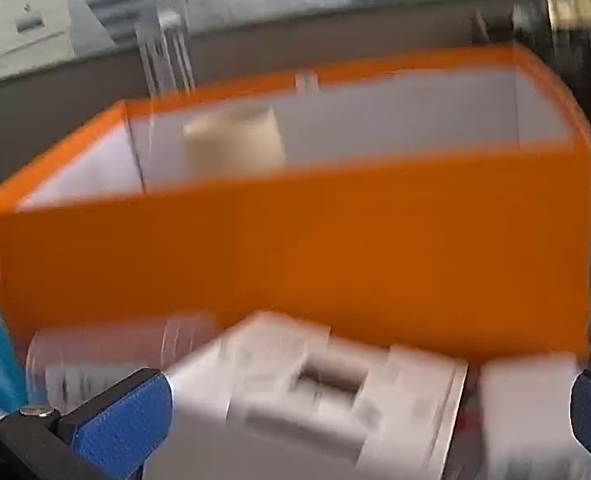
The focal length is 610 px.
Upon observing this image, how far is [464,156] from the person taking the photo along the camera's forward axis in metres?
0.217

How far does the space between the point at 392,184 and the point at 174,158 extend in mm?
259

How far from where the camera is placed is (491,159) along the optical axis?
21.6cm

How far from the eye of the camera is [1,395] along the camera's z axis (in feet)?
1.033

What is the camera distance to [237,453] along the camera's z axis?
0.163 meters

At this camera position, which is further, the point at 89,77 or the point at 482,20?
the point at 89,77

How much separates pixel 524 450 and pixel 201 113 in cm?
32.4

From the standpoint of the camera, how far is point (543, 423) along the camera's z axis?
0.633ft

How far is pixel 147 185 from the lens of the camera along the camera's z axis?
1.525 ft

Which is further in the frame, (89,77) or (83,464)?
(89,77)

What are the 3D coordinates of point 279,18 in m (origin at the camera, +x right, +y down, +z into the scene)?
(-0.018, -0.205, 0.552)

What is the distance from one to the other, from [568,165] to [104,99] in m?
0.519

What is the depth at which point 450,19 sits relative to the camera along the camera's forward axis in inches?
20.50

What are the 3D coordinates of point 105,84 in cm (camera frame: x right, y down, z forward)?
(-20.0, -15.9, 60.9)

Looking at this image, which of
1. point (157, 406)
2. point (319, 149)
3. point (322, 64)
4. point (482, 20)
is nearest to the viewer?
point (157, 406)

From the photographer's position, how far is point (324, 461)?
15.6 centimetres

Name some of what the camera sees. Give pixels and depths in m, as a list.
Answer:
- open orange cardboard box [307,247]: 0.241 m

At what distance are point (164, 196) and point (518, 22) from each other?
14.53 inches
